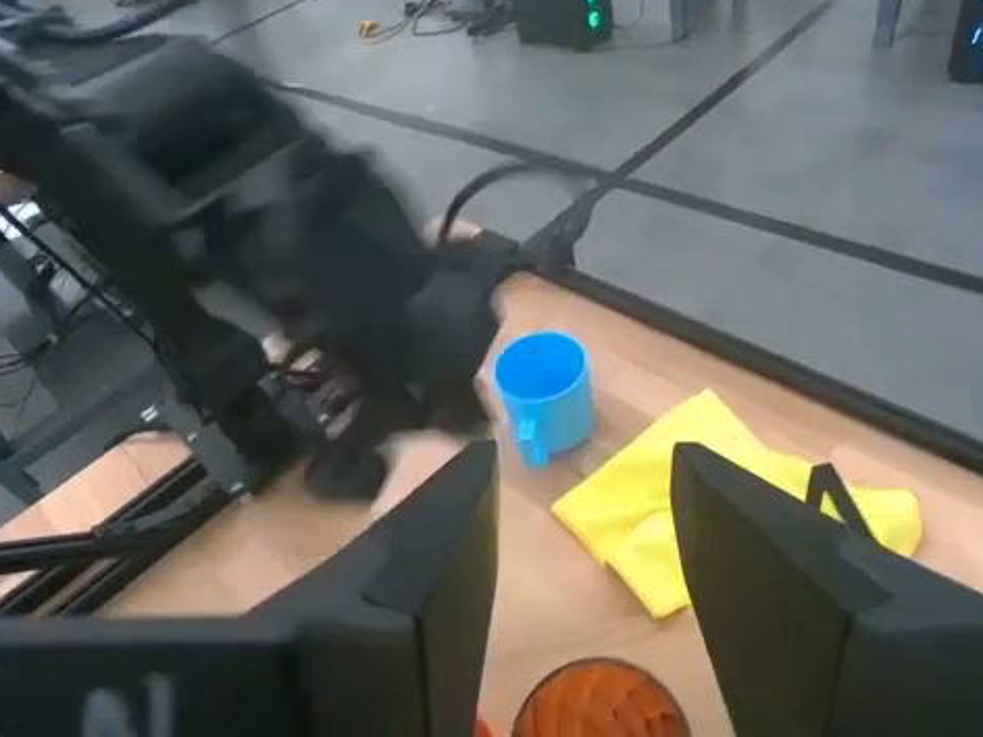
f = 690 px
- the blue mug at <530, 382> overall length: 11.3 cm.
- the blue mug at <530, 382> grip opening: 7.5 cm.
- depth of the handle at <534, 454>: 62.3 cm.
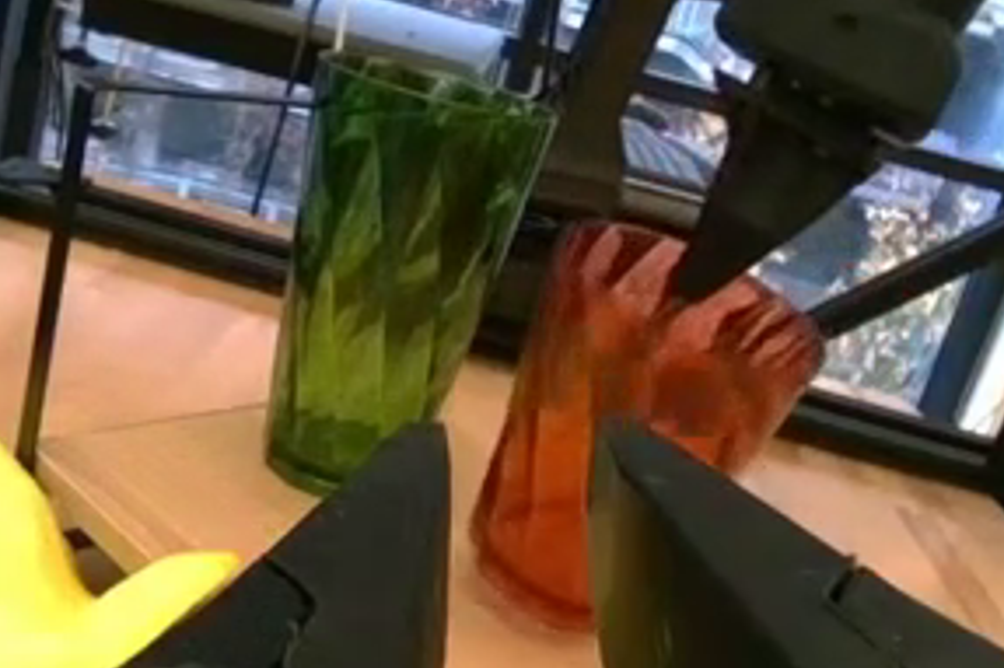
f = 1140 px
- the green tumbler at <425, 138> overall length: 16.5 cm.
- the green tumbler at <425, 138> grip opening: 7.2 cm.
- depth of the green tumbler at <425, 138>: 39.6 cm.
